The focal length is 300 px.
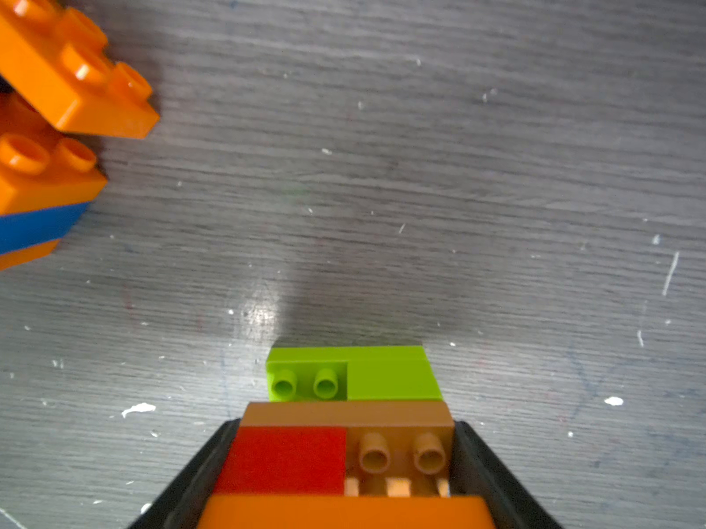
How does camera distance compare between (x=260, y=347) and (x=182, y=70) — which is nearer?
(x=182, y=70)

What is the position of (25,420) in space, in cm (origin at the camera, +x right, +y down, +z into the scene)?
(-15.1, 6.7, 13.7)

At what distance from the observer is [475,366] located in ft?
0.400

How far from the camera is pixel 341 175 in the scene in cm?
10.1

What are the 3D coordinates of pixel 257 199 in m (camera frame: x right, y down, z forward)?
(-0.033, -0.021, 0.104)

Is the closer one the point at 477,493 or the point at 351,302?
the point at 477,493

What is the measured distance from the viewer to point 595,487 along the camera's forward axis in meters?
0.140

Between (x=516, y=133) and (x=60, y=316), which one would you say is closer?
(x=516, y=133)

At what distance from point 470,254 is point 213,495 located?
0.327 ft

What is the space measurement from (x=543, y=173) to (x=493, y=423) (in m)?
0.099

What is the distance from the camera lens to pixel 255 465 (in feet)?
0.237

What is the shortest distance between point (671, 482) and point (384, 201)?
18.5 cm

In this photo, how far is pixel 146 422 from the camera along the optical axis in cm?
13.5

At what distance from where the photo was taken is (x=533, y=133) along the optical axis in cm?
9.5

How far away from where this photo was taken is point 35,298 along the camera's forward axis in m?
0.118

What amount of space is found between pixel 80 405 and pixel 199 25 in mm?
154

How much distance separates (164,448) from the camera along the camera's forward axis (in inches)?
5.51

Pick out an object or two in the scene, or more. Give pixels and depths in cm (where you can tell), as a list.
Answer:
- orange brick [347, 513]
- lime green brick [354, 375]: 10.0 cm
- brown brick [400, 451]: 8.1 cm
- red brick [287, 458]: 7.4 cm
